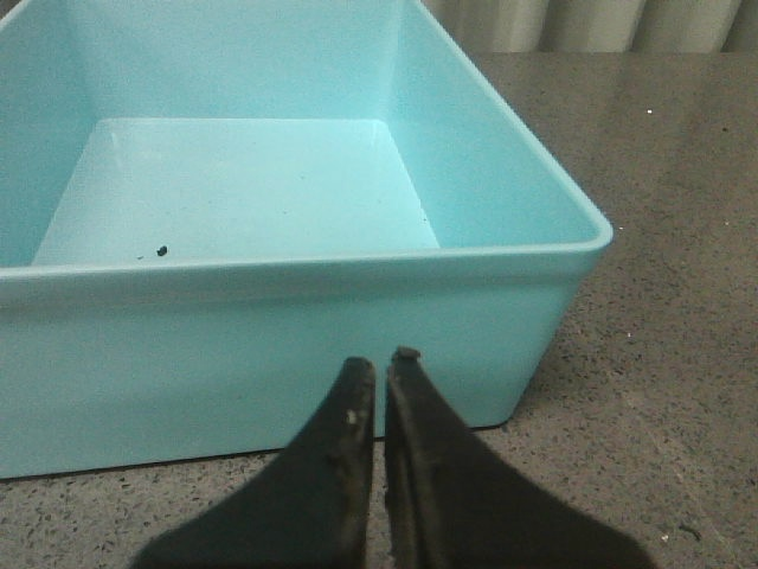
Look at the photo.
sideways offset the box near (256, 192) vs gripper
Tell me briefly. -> For the box near (256, 192): 7.4 centimeters to the left.
